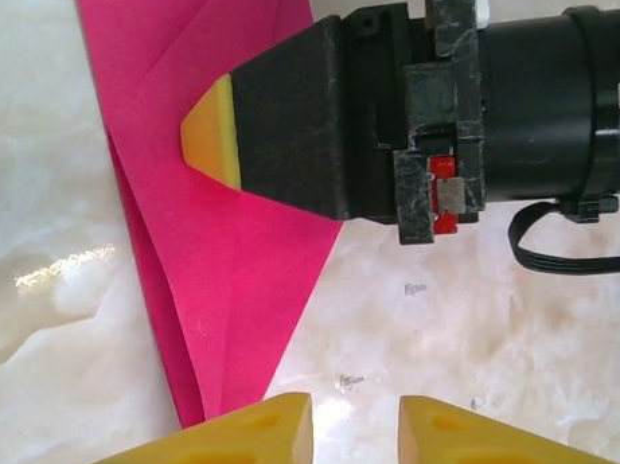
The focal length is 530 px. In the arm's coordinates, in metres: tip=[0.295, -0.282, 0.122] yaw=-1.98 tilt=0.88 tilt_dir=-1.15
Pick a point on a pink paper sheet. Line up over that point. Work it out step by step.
Pink paper sheet: at (231, 261)
Where the gripper would land: (153, 362)
Error right in the image ≈ 0.027 m
Error up in the image ≈ 0.036 m
Image right, in the arm's axes = (cos(yaw), sin(yaw)) = (cos(-1.98), sin(-1.98)) = (-0.398, -0.917)
Image up, in the arm's axes = (-sin(yaw), cos(yaw)) = (0.917, -0.398)
Move = error right · image right + error up · image up = 0.027 · (-0.398, -0.917) + 0.036 · (0.917, -0.398) = (0.022, -0.039) m
Goal = tip + move = (0.295, -0.282) + (0.022, -0.039) = (0.317, -0.321) m
Distance to move = √(0.022² + (-0.039)²) = 0.045 m
Lined up before the move (within 0.02 m)? 0.045 ≥ 0.02, so no
